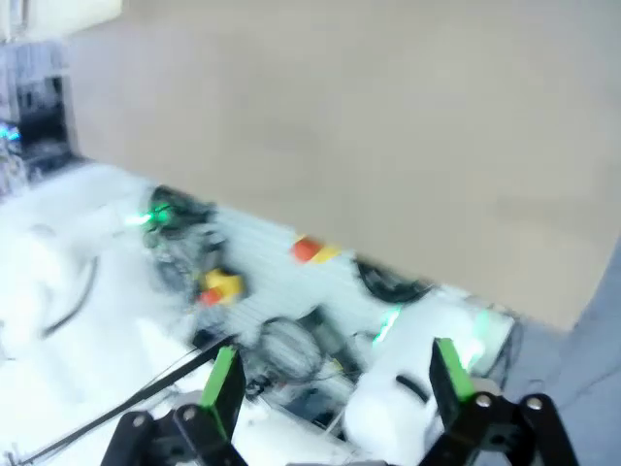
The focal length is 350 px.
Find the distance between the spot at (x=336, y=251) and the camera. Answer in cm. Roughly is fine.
Approx. 56 cm.
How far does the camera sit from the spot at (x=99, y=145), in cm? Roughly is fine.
Approx. 70 cm.
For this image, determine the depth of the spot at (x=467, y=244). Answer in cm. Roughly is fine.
Approx. 34 cm.
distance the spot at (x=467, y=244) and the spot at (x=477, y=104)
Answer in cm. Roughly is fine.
Approx. 14 cm.
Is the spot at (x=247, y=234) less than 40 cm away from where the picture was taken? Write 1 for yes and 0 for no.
0
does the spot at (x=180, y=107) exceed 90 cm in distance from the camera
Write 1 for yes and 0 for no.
0
